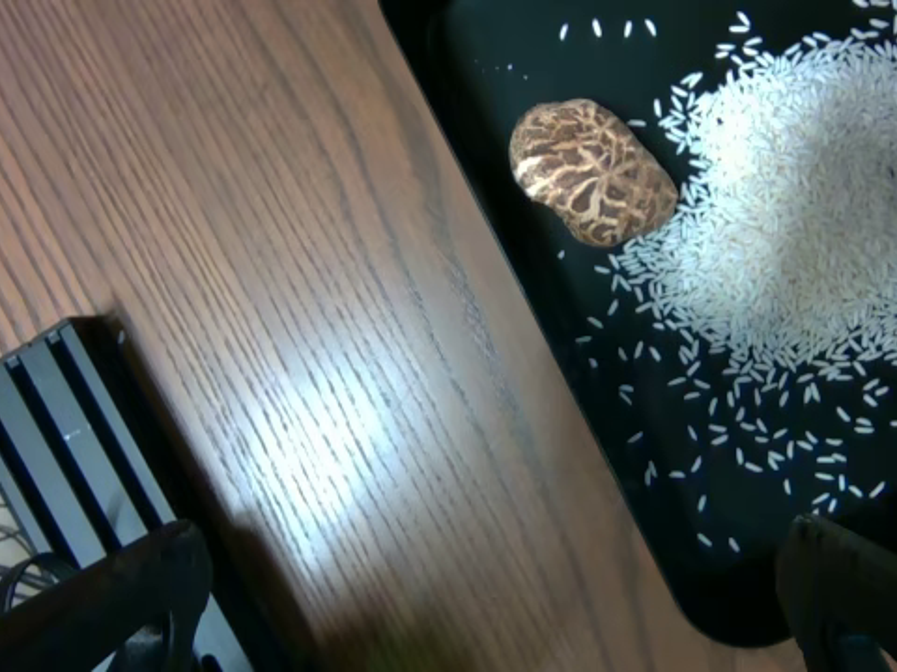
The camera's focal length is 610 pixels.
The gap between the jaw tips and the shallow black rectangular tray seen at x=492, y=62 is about 20.0 cm.
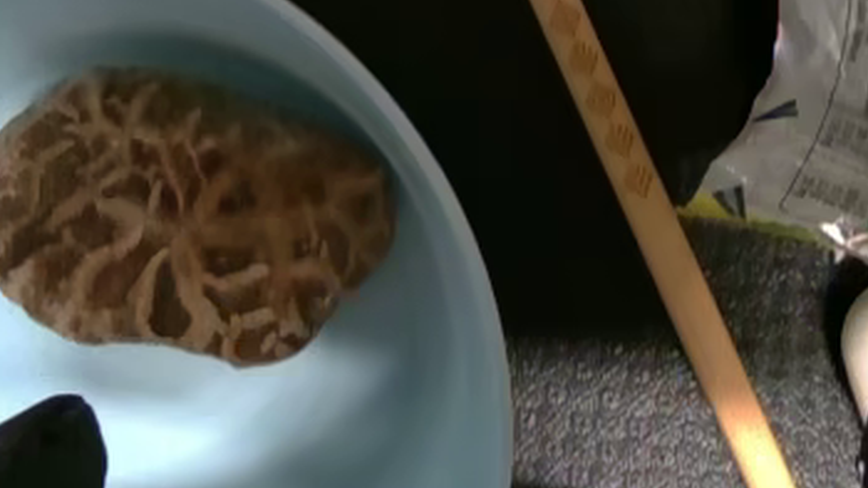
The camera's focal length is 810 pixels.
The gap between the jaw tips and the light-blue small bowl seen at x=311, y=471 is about 5.9 cm.
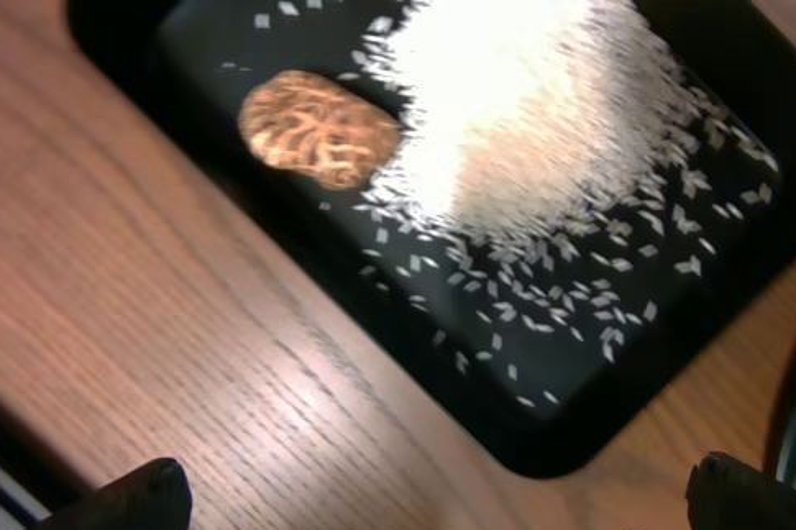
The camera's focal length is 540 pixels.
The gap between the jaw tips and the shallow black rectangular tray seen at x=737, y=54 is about 21.1 cm.
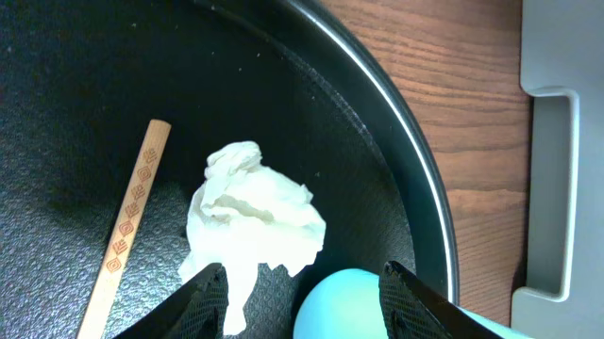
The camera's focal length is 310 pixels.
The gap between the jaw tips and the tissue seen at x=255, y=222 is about 2.8 cm.
